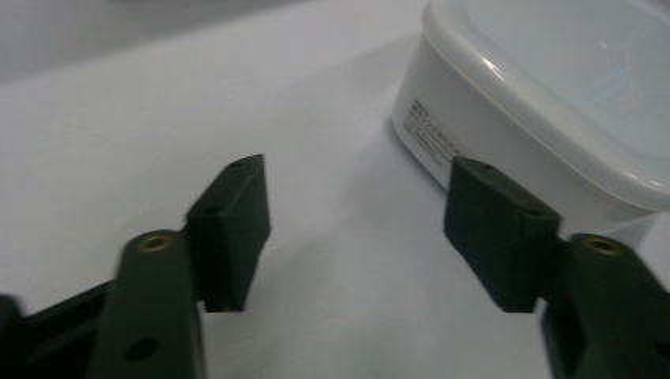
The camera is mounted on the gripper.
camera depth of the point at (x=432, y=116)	5.9 in
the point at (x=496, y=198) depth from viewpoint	3.2 in
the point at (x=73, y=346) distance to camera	2.4 in
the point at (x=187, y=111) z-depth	6.3 in
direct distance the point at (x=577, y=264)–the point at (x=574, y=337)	0.5 in
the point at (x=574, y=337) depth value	2.4 in
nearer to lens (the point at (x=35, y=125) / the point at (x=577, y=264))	The point at (x=577, y=264)
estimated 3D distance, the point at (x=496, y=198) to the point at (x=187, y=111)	5.5 in
